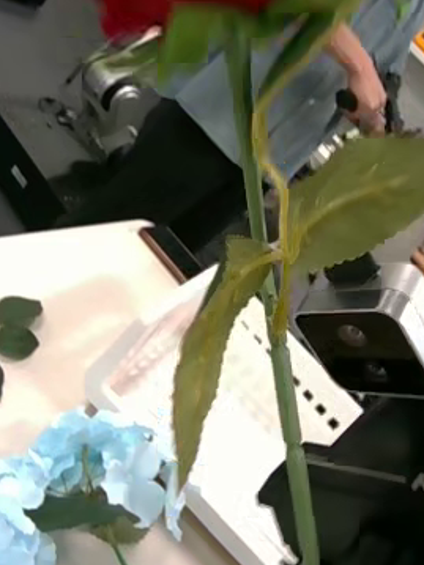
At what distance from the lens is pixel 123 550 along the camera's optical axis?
1.805ft

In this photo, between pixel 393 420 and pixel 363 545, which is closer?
pixel 363 545

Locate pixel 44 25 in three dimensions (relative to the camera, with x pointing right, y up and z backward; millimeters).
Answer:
(-985, 1522, -3622)

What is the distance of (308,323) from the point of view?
0.755 ft

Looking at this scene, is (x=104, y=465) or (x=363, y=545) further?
(x=104, y=465)

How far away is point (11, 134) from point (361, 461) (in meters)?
2.127

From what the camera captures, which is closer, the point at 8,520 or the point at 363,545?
the point at 363,545

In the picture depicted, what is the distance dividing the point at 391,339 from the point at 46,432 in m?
0.363

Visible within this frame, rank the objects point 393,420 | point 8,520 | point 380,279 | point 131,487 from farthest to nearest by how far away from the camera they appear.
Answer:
point 131,487 → point 8,520 → point 393,420 → point 380,279

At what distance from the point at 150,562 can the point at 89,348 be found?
24.2 cm

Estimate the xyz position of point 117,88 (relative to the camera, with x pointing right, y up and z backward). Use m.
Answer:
(-0.299, 0.617, -1.950)

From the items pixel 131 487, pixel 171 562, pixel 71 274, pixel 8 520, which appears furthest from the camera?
pixel 71 274

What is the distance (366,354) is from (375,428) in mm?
47

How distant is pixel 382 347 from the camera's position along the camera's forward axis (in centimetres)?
21.5

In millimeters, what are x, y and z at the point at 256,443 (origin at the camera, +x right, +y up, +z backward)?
(56, -202, -782)

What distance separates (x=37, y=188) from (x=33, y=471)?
1.760m

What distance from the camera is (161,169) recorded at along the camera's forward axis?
4.368 ft

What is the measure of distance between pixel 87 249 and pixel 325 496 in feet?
2.131

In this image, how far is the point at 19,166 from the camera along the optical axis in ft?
7.012

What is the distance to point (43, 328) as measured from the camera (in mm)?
676

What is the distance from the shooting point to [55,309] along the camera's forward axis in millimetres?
712

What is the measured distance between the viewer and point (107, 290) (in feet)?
2.666

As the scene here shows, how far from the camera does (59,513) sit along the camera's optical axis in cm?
43.7
